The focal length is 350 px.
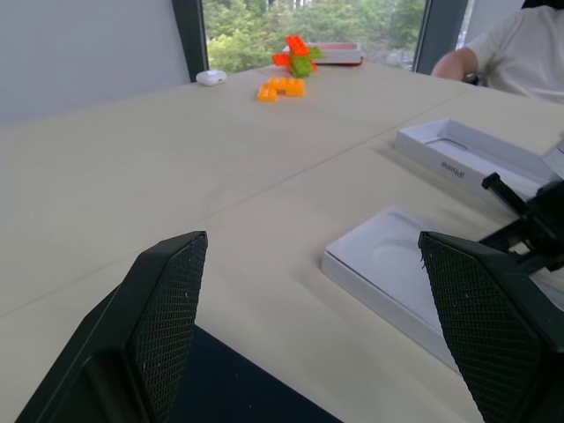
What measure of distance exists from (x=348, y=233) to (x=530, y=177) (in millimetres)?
236

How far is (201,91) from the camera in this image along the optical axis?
2.117 feet

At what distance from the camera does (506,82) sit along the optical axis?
0.924m

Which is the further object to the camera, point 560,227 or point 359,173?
point 359,173

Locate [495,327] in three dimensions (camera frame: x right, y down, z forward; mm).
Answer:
(42, 23, 68)

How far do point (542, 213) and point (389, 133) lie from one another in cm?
27.0

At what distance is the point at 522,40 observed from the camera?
0.914 m

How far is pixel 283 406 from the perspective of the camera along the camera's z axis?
17.4cm

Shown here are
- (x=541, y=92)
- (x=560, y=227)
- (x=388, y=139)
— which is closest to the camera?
(x=560, y=227)

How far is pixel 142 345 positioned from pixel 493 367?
67 mm

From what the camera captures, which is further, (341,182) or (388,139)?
(388,139)

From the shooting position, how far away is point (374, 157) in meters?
0.412

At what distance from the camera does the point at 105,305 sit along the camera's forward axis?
6.4cm

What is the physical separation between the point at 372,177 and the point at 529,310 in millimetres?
322

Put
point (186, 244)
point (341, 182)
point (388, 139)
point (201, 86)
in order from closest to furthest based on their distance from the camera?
point (186, 244), point (341, 182), point (388, 139), point (201, 86)

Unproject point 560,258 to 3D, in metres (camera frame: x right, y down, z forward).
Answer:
(0.179, 0.030, 0.220)

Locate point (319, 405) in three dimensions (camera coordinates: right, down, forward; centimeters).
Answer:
(1.9, 10.0, 17.7)

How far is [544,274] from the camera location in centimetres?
24.7

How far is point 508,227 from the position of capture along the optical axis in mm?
242

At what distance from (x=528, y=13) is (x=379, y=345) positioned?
3.648 feet

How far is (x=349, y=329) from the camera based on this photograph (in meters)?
0.219

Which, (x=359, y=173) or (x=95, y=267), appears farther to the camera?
(x=359, y=173)

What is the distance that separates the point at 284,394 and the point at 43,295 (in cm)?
18.2
